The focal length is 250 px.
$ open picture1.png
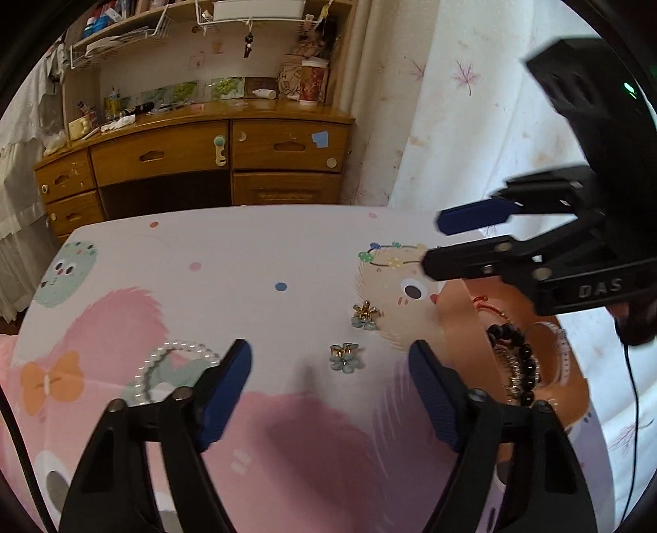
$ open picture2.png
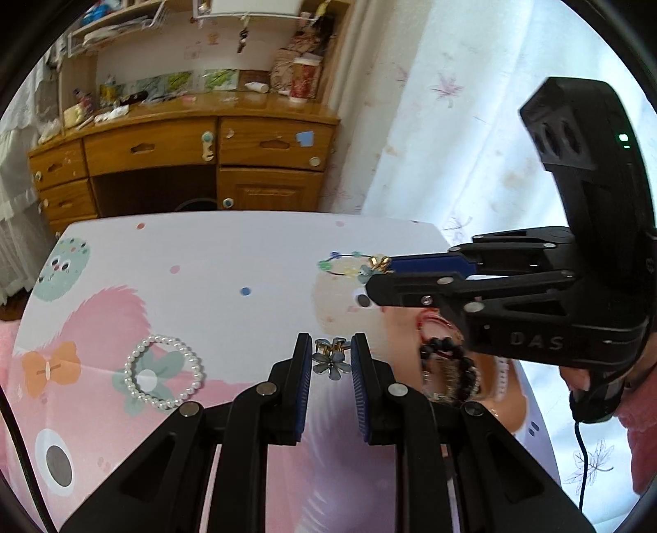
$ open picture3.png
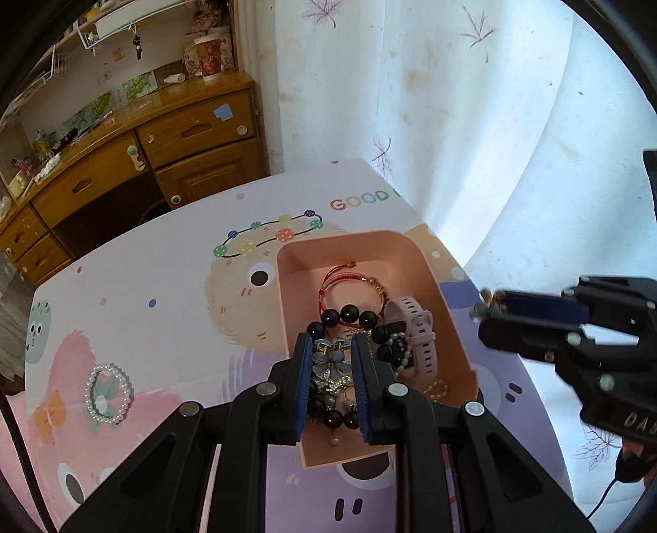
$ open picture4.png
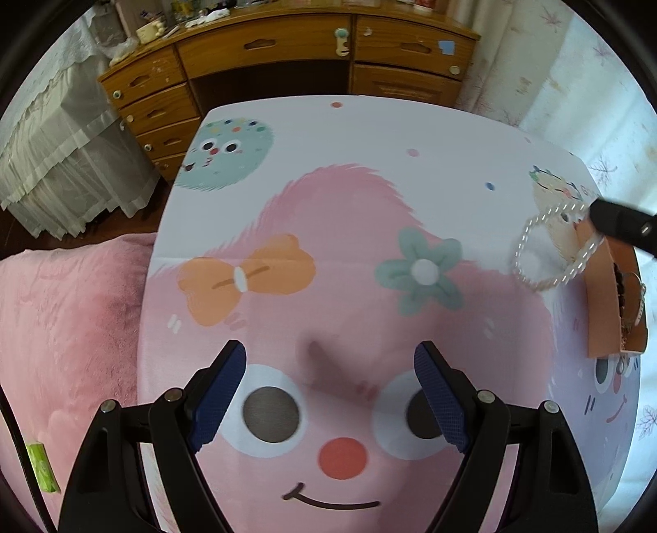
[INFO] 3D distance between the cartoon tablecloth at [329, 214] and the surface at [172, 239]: 14.3 cm
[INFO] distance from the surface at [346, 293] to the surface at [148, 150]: 108.0 cm
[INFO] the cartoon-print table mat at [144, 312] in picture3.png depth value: 22.4 cm
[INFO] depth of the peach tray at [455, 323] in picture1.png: 19.7 cm
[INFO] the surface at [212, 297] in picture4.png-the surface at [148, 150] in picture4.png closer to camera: the surface at [212, 297] in picture4.png
